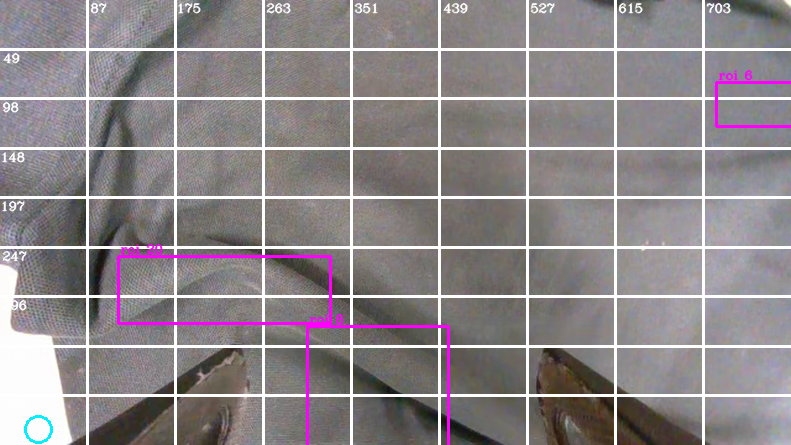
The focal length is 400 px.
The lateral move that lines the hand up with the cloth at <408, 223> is 7 millimetres to the right.
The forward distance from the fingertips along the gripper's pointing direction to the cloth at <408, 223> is 108 millimetres.
